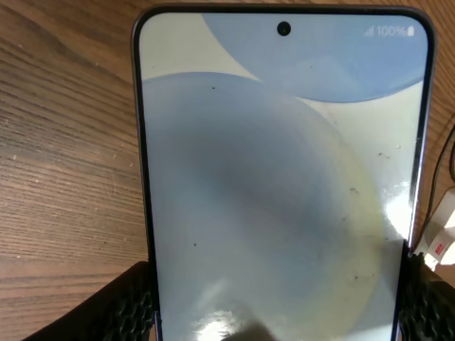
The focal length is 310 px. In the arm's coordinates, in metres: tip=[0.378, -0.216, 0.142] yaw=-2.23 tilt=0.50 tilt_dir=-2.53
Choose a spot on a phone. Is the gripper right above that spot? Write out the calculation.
Phone: at (282, 89)
Where the gripper would land: (263, 280)
Error right in the picture ≈ 0.009 m
Error up in the picture ≈ 0.057 m
Picture right, in the arm's axes = (cos(yaw), sin(yaw)) = (cos(-2.23), sin(-2.23)) = (-0.612, -0.790)
Picture up, in the arm's axes = (-sin(yaw), cos(yaw)) = (0.790, -0.612)
Move = error right · picture right + error up · picture up = 0.009 · (-0.612, -0.790) + 0.057 · (0.790, -0.612) = (0.040, -0.042) m
Goal = tip + move = (0.378, -0.216) + (0.040, -0.042) = (0.418, -0.258) m
Distance to move = √(0.040² + (-0.042)²) = 0.058 m
Lined up (within 0.02 m)? 0.058 ≥ 0.02, so no
